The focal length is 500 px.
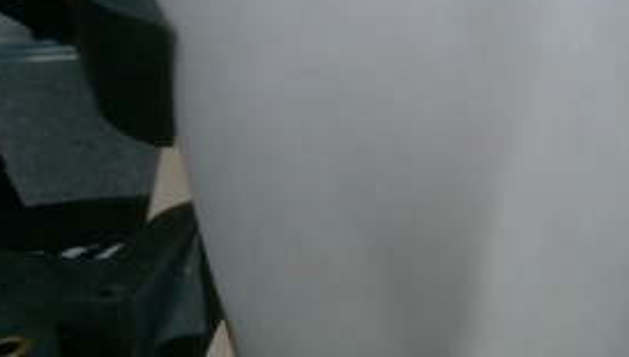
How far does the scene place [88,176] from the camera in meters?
1.106

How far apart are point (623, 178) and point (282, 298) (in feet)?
0.145

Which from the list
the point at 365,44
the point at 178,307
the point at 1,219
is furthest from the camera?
the point at 1,219

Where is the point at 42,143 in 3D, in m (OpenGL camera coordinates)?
(-0.595, 0.075, -1.169)

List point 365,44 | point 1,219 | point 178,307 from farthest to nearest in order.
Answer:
point 1,219 → point 178,307 → point 365,44

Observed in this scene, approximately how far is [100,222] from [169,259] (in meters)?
0.392

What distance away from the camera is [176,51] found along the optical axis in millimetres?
59

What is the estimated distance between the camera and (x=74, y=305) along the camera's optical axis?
6.4 centimetres

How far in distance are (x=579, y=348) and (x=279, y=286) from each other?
0.038 meters

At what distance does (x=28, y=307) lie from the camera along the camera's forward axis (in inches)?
11.91

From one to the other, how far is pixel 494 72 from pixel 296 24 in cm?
2.1

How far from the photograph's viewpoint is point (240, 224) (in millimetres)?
62

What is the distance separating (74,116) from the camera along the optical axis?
1214 mm

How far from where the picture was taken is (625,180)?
58mm

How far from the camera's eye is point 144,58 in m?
0.059

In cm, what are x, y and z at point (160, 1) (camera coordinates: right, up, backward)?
(-1.7, 2.0, -5.8)

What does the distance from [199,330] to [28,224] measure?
43.0cm

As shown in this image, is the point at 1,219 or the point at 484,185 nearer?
the point at 484,185

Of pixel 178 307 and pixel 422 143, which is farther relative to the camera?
pixel 178 307

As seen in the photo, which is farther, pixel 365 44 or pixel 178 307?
pixel 178 307

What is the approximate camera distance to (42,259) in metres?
0.348

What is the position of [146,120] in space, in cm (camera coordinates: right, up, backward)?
(-2.4, 0.8, -7.5)
